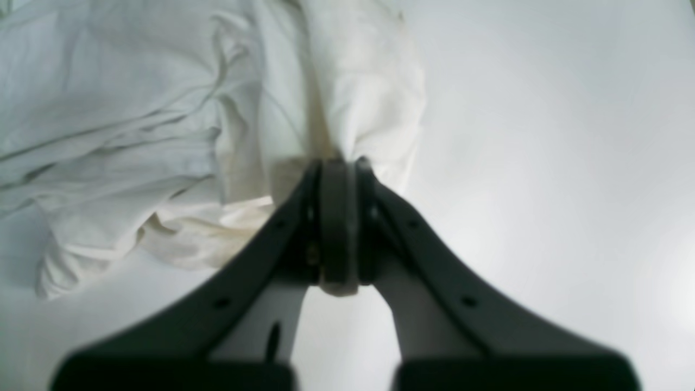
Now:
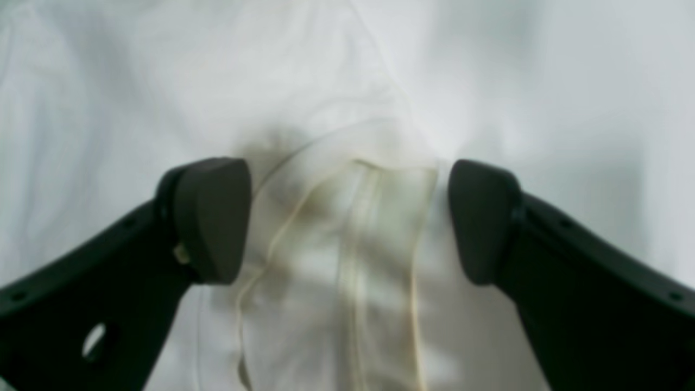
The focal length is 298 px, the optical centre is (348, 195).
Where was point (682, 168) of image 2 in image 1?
[489, 18]
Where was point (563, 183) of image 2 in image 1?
[443, 18]
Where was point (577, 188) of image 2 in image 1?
[448, 21]
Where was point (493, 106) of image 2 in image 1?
out of view
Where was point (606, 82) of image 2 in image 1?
out of view
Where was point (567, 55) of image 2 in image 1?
out of view
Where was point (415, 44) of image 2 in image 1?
out of view
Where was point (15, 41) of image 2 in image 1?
out of view
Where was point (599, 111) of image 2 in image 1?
out of view
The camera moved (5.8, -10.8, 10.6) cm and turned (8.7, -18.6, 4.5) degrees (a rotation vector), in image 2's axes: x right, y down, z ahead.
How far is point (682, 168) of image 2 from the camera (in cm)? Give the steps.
Same point in image 1: (489, 18)
Lens distortion: too large to triangulate
Estimated depth: about 10.0 cm
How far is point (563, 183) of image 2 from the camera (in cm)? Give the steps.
Same point in image 1: (443, 18)
Lens distortion: small
Without the rotation = (443, 18) rotated by (-8.7, 18.6, -4.5) degrees = (538, 41)
Disparity in y = 41 - 183 = -142 px
Pixels from centre = 41 - 195 = -154 px
Depth = (focal length * move down - pixels from centre * move ahead) / disparity = (298 * (-10.8) - (-154) * 10.6) / (-142) = (-3218.4 - (-1632.4)) / (-142) = -1586 / (-142) = 11.2 cm
